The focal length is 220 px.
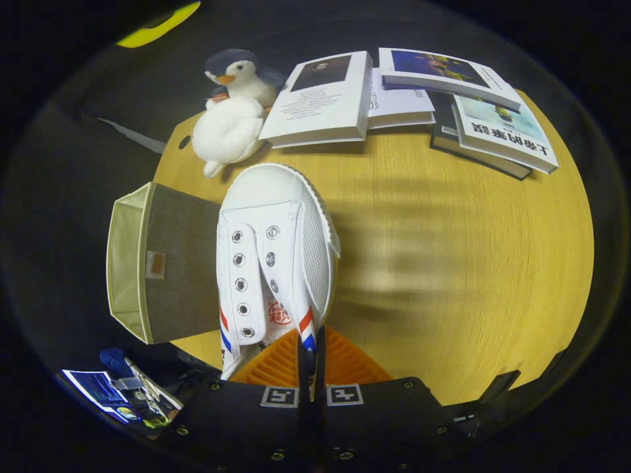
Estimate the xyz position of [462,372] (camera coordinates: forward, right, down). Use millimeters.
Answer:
(209, 234, 241)

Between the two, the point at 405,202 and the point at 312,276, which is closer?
the point at 312,276

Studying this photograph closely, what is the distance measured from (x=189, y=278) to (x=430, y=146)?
0.459m

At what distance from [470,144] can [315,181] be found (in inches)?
9.78

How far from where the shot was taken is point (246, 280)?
5.09 inches

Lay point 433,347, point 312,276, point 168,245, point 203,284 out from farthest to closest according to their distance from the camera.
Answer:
point 203,284, point 168,245, point 433,347, point 312,276

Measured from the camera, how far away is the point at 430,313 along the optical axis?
25.1 cm

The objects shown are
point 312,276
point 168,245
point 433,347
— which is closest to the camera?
point 312,276

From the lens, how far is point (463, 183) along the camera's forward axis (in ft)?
0.830

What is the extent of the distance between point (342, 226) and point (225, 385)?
27.7 cm

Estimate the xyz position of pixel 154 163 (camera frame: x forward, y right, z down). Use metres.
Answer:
(0.845, -0.851, -0.460)

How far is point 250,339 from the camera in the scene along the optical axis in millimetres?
121

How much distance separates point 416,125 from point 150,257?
473 mm

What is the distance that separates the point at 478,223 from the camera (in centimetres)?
24.0

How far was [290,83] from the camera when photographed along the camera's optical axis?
31.4 centimetres

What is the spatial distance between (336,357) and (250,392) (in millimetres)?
53

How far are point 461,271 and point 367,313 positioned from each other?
151 millimetres

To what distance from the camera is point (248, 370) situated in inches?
3.21

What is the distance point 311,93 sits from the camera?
0.282 metres

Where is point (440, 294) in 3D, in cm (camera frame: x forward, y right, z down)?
(25.0, 17.1, 8.9)

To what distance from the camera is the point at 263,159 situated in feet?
1.269

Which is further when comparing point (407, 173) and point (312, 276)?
point (407, 173)
